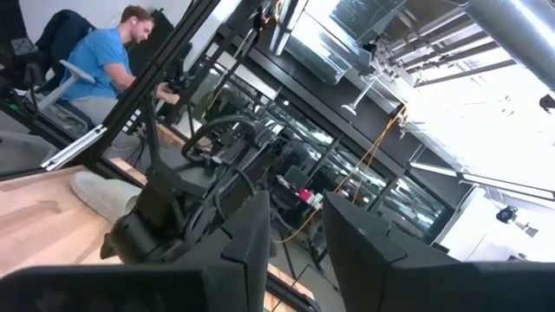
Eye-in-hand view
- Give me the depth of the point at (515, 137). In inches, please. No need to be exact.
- Maybe 130 inches.
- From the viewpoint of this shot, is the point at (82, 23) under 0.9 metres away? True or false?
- False
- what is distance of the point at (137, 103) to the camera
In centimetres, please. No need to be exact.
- It's 68 centimetres away.
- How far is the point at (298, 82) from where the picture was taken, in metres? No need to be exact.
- Approximately 4.55 metres.
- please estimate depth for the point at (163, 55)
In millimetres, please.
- It's about 683 millimetres away.
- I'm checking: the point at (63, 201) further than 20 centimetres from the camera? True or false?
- True
